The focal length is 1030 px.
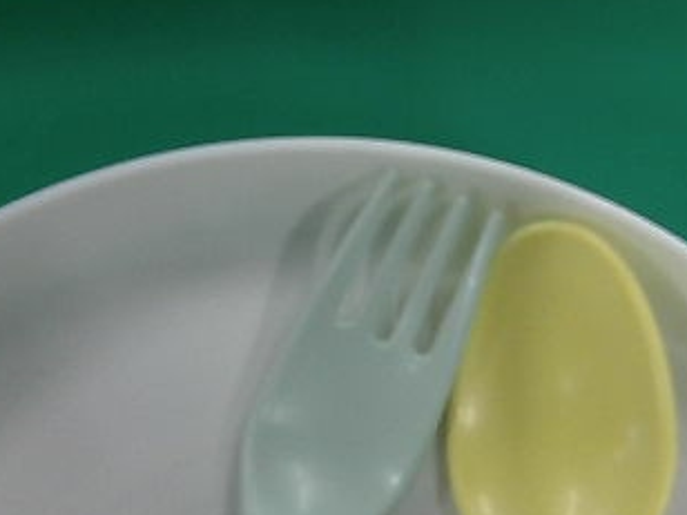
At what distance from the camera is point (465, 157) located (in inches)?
5.61

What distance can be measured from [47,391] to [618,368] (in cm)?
8.4

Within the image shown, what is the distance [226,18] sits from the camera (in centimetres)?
16.3

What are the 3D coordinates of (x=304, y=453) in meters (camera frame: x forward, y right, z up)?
(0.152, -0.006, -0.029)

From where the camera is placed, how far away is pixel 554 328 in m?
0.147

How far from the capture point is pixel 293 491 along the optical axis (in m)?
0.152

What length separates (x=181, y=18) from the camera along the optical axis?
0.536 feet

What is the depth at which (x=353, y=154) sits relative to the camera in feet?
0.470

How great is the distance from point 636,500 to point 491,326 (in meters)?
0.032

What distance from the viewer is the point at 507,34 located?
0.529 ft

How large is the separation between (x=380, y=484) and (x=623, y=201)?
0.191 ft

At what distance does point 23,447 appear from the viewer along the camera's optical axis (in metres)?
0.159

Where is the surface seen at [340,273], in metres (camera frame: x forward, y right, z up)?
(0.150, 0.000, -0.002)

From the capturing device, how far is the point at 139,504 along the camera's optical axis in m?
0.159

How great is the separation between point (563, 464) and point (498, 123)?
5.4 cm

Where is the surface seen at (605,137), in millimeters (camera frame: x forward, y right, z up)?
(161, 41, 19)

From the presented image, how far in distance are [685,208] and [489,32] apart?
0.138 ft
